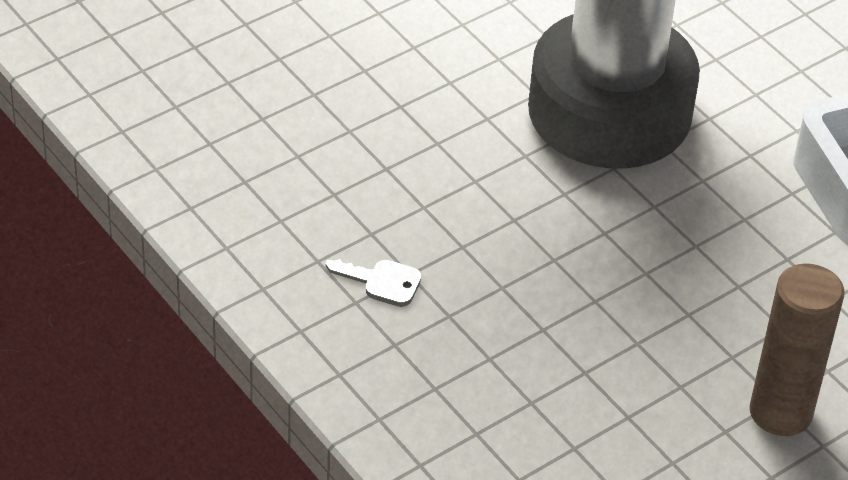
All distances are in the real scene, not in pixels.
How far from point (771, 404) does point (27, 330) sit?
1279mm

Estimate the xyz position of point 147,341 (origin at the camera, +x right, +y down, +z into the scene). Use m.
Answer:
(-0.239, 0.088, 2.151)

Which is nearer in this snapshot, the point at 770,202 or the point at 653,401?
the point at 653,401

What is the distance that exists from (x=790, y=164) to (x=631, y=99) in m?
0.081

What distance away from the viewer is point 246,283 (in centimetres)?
102.1

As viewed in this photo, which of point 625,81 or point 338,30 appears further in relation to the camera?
point 338,30

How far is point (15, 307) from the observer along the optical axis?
2.170m

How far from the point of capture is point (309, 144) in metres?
1.077

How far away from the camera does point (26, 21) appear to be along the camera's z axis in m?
1.121

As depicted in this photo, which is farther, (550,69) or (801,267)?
(550,69)

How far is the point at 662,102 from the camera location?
3.457ft

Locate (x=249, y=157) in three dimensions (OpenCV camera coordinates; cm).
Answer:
(-7.5, -3.6, 107.0)

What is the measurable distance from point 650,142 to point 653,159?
0.039ft

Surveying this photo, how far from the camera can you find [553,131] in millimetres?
1069

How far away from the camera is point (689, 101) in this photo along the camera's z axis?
106.3 cm

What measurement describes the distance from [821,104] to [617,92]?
0.293ft

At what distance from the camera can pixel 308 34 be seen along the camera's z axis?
1.123 meters

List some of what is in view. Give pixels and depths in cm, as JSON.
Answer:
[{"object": "key", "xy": [382, 280], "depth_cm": 102.1}]
